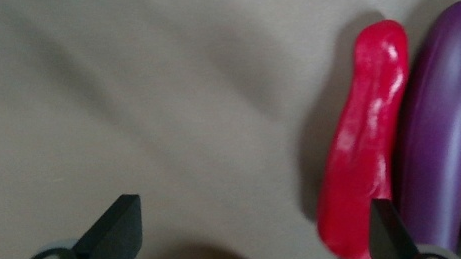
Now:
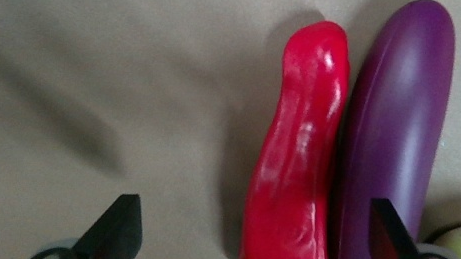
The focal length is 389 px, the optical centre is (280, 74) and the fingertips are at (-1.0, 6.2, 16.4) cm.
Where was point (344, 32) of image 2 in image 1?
[403, 29]
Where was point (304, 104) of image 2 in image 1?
[373, 87]
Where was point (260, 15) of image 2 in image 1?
[333, 16]
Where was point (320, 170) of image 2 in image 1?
[387, 137]
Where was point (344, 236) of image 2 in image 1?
[406, 193]
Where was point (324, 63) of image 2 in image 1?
[388, 54]
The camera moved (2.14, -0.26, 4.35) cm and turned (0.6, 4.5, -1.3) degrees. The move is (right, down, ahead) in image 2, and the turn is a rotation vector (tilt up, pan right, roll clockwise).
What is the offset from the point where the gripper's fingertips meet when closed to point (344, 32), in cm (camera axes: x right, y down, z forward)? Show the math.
Same point in image 1: (403, 29)
Lens distortion: small
Without the rotation = (403, 29) rotated by (-0.6, -4.5, 1.3) degrees = (371, 36)
Parallax in x = 371 - 344 = 27 px
Pixels from centre = 371 - 280 = 91 px
Depth = (focal length · move right - pixels from centre · move ahead) / parallax = (389 · 2.14 - 91 · 4.35) / 27 = (832.46 - 395.85) / 27 = 436.61 / 27 = 16.2 cm
Right of the camera = (x - centre x) · depth / focal length = (344 - 280) · 16.2 / 389 = 2.7 cm
Down from the camera = (y - centre y) · depth / focal length = (32 - 74) · 16.2 / 389 = -1.7 cm
Offset = (right, down, depth) - fingertips = (2.7, -1.7, 16.2) - (-1.0, 6.2, 16.4) = (3.7, -7.9, -0.2) cm
Between the fingers? no
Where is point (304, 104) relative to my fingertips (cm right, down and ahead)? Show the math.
Same point in image 1: (373, 87)
Lens distortion: small
Without the rotation = (373, 87) rotated by (-0.6, -4.5, 1.3) degrees = (341, 93)
Parallax in x = 341 - 304 = 37 px
Pixels from centre = 341 - 280 = 61 px
Depth = (focal length · move right - pixels from centre · move ahead) / parallax = (389 · 2.14 - 61 · 4.35) / 37 = (832.46 - 265.35) / 37 = 567.11 / 37 = 15.3 cm
Right of the camera = (x - centre x) · depth / focal length = (304 - 280) · 15.3 / 389 = 0.9 cm
Down from the camera = (y - centre y) · depth / focal length = (104 - 74) · 15.3 / 389 = 1.2 cm
Offset = (right, down, depth) - fingertips = (0.9, 1.2, 15.3) - (-1.0, 6.2, 16.4) = (1.9, -5.0, -1.1) cm
Between the fingers? no
